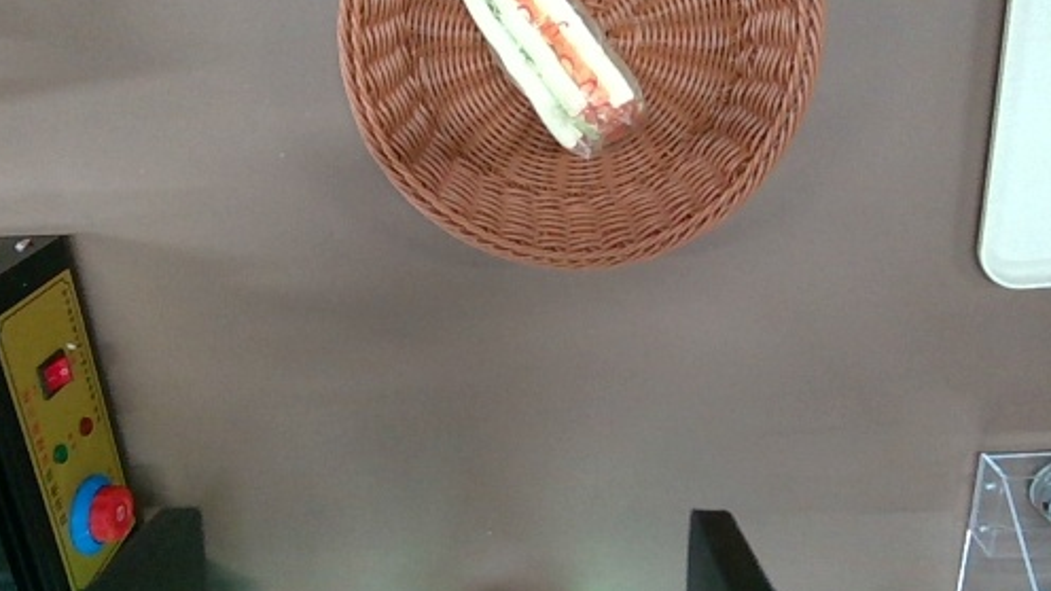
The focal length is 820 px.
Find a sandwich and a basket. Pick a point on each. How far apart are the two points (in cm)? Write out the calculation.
Sandwich: at (551, 37), depth ≈ 45.9 cm
Basket: at (405, 58), depth ≈ 54.0 cm
Gap in the image plane ≈ 9.3 cm
Depth gap = 54.0 − 45.9 = 8.1 cm
Total distance = √(gap in the image plane² + depth gap²) = √(9.3² + 8.1²) = 12.3 cm
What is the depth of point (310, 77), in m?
0.563
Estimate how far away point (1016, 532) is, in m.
0.673
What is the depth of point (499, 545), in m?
0.702
